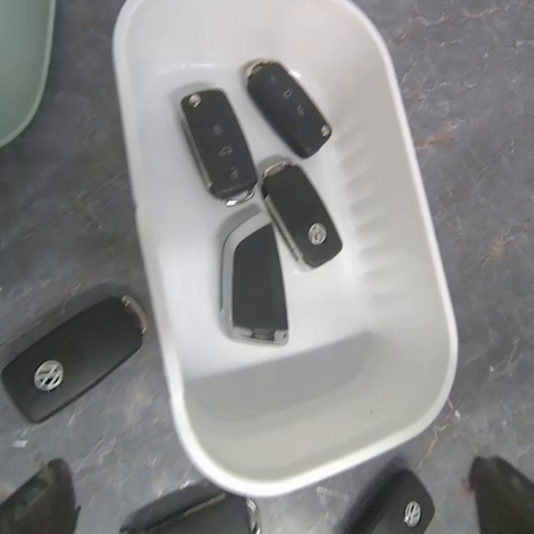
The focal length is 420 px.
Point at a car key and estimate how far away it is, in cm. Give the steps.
Location: (216, 138)
Edges: (194, 156), (244, 137)
Size in the image = √((244 - 194)² + (156 - 137)²) = 53 px
Real size ≈ 3.4 cm
Distance from the camera = focal length · real size / size in the image = 420 · 3.4 / 53 = 26.9 cm
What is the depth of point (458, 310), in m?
0.332
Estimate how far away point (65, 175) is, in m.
0.241
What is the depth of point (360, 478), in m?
0.275
